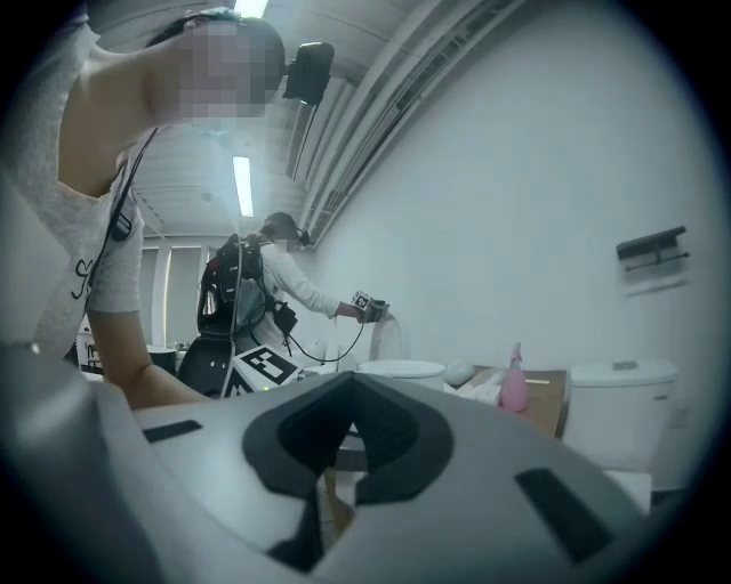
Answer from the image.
Q1. Give the depth of pixel 321,273 relative to the camera.
A: 1.64 meters
B: 3.09 meters
C: 0.46 meters
D: 0.87 meters
A1. B: 3.09 meters

Q2. Give the depth of pixel 424,240 relative to the camera.
A: 1.08 meters
B: 0.47 meters
C: 0.71 meters
D: 0.31 meters
A2. A: 1.08 meters

Q3. Give the depth of pixel 350,335 relative to the camera.
A: 16.92 meters
B: 4.18 meters
C: 2.08 meters
D: 8.41 meters
A3. C: 2.08 meters

Q4. Give the depth of pixel 247,219 relative to the camera.
A: 1.53 meters
B: 0.94 meters
C: 2.47 meters
D: 4.01 meters
A4. C: 2.47 meters

Q5. Give the depth of pixel 217,236 relative to the camera.
A: 10.14 meters
B: 19.62 meters
C: 2.71 meters
D: 5.25 meters
A5. C: 2.71 meters

